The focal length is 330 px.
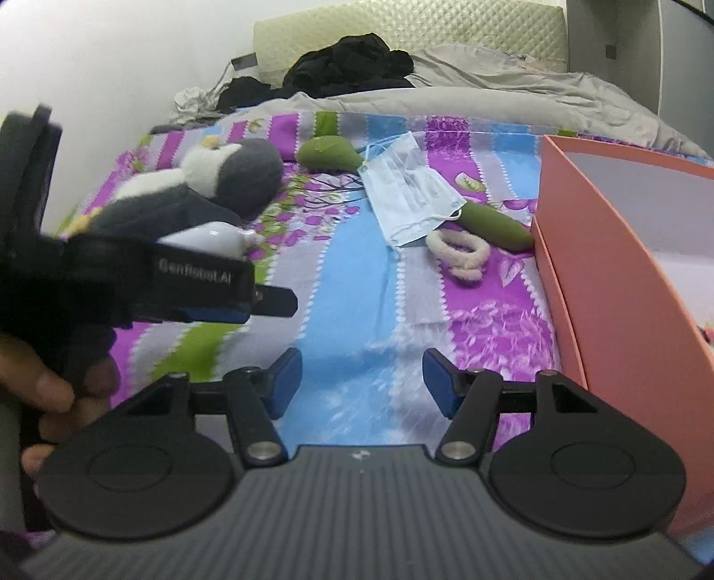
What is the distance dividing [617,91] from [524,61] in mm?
370

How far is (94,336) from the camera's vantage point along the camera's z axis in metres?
0.11

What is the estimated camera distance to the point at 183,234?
1.087 feet

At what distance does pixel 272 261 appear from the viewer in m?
0.34

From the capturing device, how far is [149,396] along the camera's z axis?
69mm

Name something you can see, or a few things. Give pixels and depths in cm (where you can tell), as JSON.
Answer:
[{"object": "cream fuzzy looped hair tie", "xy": [460, 252]}, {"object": "open salmon-orange cardboard box", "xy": [625, 277], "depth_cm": 11.6}]

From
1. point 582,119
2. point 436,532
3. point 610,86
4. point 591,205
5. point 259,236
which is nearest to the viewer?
point 436,532

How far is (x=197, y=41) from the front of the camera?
60.47 inches

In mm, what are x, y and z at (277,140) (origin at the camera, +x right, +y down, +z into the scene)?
(-168, -269, 606)

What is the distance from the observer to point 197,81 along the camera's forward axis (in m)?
1.64

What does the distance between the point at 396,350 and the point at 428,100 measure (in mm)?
542

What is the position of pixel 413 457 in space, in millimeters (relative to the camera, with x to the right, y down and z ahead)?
(10, 34, 55)

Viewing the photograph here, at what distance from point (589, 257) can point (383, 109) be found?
1.749ft

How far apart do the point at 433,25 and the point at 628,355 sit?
1.92 m

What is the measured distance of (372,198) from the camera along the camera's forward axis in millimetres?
413

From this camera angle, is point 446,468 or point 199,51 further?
point 199,51

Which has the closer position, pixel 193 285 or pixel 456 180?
pixel 193 285

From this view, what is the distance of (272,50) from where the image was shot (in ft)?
5.12
